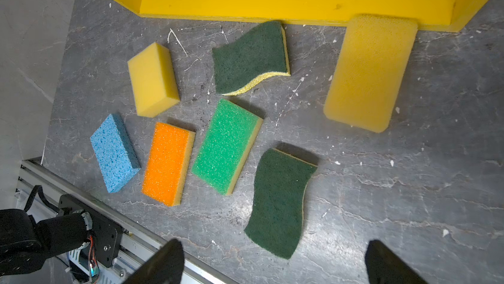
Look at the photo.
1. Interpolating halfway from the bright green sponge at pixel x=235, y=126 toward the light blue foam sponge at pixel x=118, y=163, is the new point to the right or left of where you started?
left
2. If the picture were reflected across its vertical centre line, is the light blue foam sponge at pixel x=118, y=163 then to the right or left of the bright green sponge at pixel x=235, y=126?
right
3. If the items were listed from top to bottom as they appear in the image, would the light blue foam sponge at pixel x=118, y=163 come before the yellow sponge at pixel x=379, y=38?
no
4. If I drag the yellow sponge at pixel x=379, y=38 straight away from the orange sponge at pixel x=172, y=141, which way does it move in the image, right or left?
right
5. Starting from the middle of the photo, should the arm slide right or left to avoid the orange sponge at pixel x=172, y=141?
right
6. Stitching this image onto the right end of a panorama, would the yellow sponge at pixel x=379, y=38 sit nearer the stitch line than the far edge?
no
